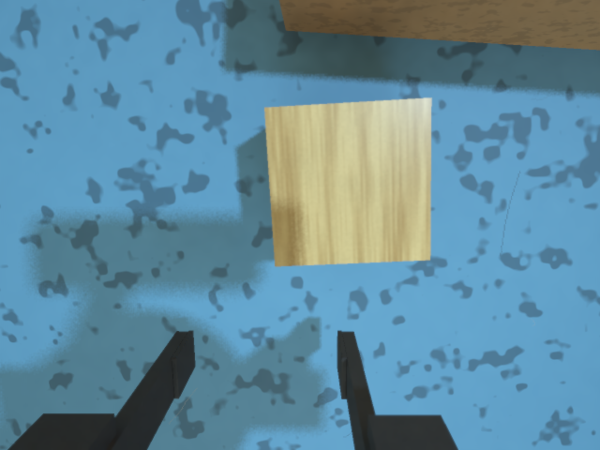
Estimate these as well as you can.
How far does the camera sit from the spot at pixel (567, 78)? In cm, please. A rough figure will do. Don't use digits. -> thirteen centimetres
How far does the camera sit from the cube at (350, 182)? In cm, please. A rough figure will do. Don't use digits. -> ten centimetres
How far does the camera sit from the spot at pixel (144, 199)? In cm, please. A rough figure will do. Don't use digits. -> fourteen centimetres
